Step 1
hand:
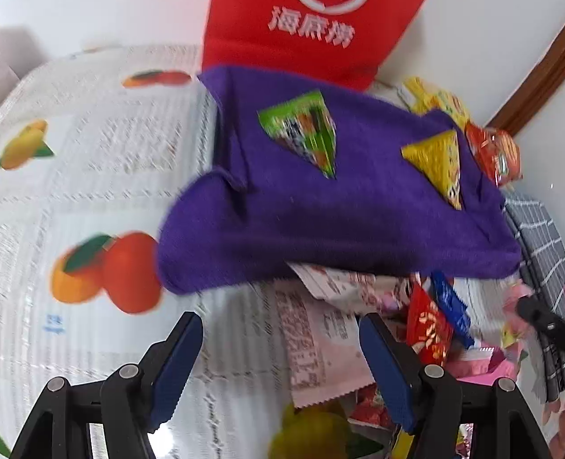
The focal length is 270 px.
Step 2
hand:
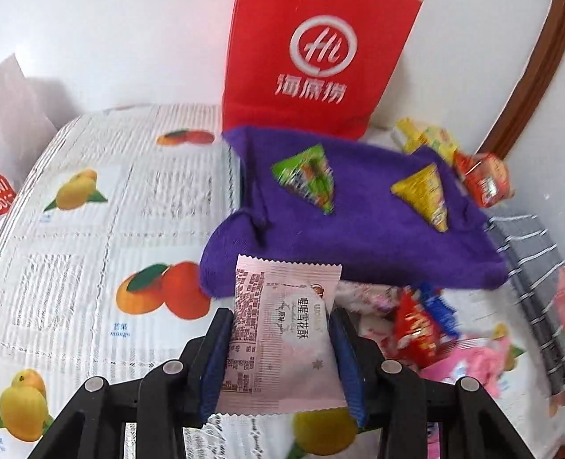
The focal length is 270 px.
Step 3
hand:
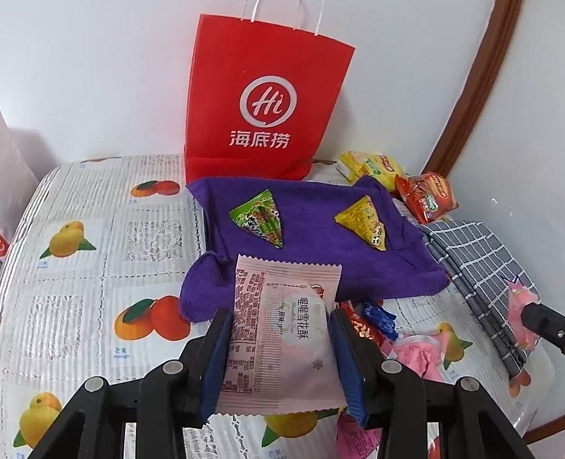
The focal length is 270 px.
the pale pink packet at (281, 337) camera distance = 10 cm
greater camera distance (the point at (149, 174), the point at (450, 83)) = the point at (450, 83)
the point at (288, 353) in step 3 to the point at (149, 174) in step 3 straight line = 44 cm
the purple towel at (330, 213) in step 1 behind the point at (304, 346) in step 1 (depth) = 8 cm
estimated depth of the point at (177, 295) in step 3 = 28 cm
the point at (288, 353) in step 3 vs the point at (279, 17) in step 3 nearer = the point at (288, 353) in step 3
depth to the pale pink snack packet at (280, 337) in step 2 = 11 cm
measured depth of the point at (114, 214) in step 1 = 16 cm
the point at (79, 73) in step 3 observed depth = 31 cm
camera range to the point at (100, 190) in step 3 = 37 cm
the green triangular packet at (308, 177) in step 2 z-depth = 28 cm
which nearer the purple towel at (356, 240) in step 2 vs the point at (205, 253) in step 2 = the point at (205, 253) in step 2
